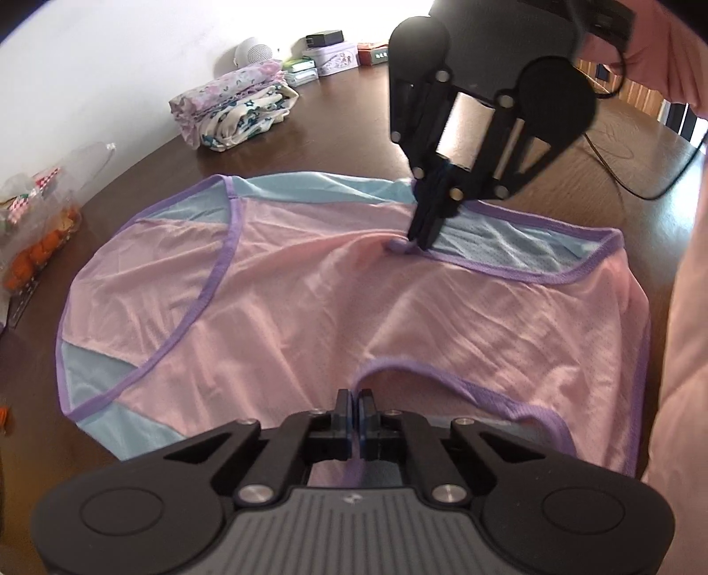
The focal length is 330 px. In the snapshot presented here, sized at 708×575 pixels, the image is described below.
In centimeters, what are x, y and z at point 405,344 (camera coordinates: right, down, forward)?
(3.0, 1.5, 18.5)

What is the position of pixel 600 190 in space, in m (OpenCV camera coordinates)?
(0.249, -0.129, 0.244)

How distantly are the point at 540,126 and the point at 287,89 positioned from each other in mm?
398

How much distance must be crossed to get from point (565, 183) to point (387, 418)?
0.293 m

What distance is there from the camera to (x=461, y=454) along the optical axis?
80 millimetres

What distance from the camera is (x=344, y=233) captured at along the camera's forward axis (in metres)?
0.242

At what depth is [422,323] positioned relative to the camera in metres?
0.191

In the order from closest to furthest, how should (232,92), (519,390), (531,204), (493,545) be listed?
(493,545), (519,390), (531,204), (232,92)

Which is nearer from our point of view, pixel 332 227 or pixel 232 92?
pixel 332 227

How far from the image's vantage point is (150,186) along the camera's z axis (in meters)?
0.389

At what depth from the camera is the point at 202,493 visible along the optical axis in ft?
0.176

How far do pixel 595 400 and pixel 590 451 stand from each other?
3.0 cm

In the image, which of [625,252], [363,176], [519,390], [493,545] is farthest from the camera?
[363,176]

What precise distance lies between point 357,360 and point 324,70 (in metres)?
0.626

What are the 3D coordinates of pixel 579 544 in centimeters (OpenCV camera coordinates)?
(3.8, 3.8, 3.5)

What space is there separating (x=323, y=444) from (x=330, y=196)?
0.228 meters

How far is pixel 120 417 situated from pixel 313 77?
65.5cm

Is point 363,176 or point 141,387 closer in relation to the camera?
point 141,387

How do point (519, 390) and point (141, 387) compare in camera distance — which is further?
point (141, 387)

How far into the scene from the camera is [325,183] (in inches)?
11.17

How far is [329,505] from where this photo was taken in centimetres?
5.4

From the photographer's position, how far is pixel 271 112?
38.9cm

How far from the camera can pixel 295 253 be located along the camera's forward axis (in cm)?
23.9
